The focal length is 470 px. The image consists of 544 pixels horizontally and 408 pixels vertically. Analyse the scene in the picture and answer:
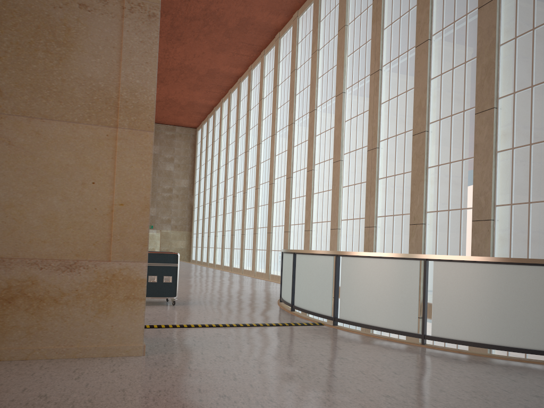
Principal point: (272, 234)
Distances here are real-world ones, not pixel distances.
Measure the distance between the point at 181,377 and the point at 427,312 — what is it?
42.6ft

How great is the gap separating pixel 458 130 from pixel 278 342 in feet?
37.0

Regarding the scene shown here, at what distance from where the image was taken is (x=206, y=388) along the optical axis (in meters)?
5.76

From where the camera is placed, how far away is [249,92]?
130 feet

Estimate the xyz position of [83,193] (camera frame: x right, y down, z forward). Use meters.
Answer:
(-2.86, -0.62, 7.11)

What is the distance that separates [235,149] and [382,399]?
1545 inches

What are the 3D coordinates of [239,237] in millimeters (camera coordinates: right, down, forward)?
(-2853, 254, 41056)

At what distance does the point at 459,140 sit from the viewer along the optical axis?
1620cm

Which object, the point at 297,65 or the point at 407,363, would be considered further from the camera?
the point at 297,65

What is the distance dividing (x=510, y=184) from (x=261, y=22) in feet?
78.2

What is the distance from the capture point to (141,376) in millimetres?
6178

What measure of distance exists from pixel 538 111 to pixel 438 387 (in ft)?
34.1

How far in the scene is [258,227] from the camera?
119ft

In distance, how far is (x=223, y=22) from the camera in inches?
1280

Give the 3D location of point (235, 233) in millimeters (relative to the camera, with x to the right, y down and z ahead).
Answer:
(-3270, -120, 42248)

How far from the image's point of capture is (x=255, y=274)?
36.1 metres

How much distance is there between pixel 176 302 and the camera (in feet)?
47.8

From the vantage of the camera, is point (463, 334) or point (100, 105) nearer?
point (100, 105)

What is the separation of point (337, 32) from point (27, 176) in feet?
72.7

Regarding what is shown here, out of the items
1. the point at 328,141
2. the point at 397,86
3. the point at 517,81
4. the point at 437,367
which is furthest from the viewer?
the point at 328,141

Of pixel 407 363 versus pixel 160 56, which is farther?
pixel 160 56

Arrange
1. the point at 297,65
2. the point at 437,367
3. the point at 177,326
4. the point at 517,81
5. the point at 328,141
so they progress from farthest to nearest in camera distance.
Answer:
the point at 297,65
the point at 328,141
the point at 517,81
the point at 177,326
the point at 437,367

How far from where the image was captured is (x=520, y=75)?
13937 millimetres
